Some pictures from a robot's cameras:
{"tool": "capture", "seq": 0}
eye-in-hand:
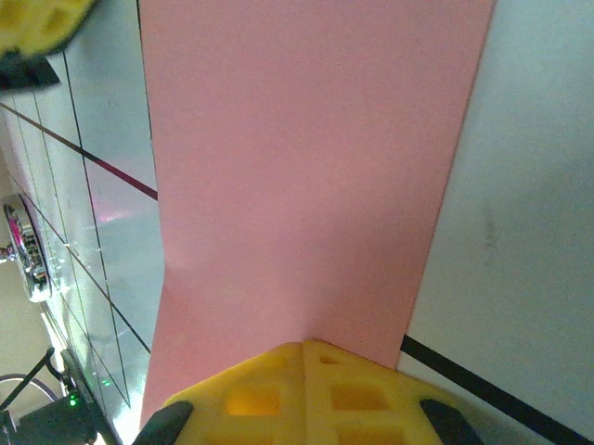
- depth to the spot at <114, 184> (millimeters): 169
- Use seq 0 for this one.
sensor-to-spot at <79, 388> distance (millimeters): 447
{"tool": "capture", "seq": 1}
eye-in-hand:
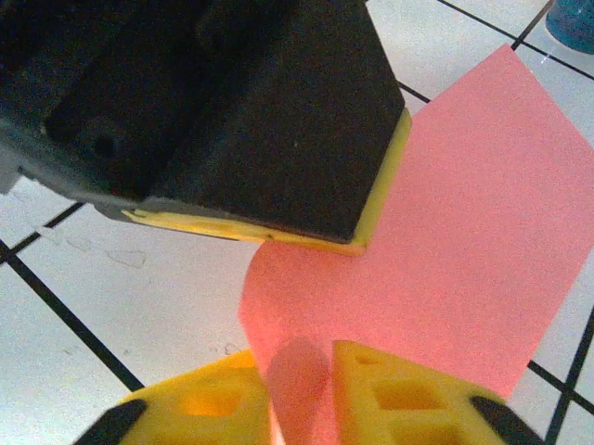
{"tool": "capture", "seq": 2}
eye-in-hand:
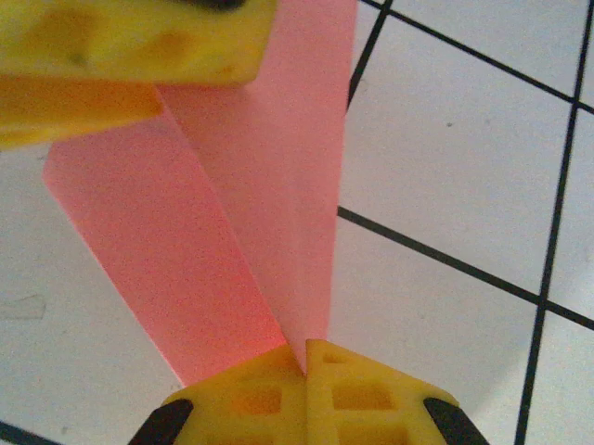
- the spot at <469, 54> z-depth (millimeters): 167
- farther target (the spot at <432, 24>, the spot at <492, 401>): spot at <432, 24>
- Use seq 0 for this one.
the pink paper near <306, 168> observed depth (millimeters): 74
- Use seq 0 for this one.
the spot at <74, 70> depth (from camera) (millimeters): 170
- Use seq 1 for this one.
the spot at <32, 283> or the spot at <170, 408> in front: spot at <170, 408>
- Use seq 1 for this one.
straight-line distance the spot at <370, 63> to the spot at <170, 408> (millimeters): 73
